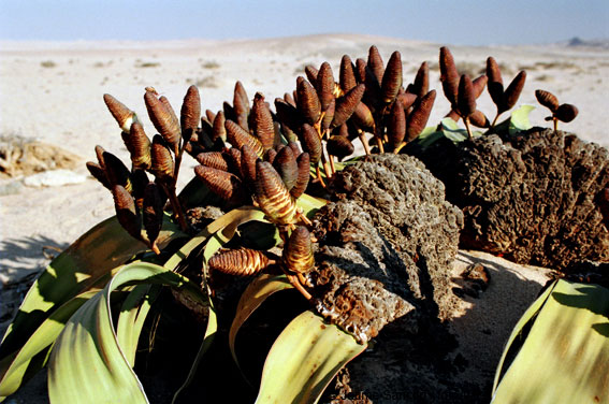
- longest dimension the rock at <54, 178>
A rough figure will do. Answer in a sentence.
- My estimate is 22 centimeters.
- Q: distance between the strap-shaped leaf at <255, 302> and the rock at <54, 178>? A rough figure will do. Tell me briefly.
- About 181 centimeters, straight-line.
